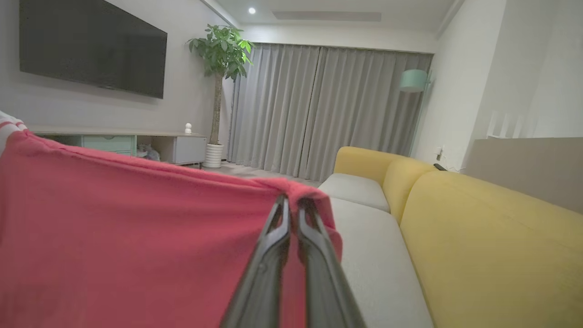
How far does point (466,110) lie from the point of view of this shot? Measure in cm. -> 151.7 centimeters
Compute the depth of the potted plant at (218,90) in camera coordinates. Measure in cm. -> 323.6 centimeters
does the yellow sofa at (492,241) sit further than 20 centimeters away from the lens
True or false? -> true
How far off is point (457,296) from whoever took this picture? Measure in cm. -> 54.2 centimeters
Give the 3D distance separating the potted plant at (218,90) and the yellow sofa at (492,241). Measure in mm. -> 3457 millimeters
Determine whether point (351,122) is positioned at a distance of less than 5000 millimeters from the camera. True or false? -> true
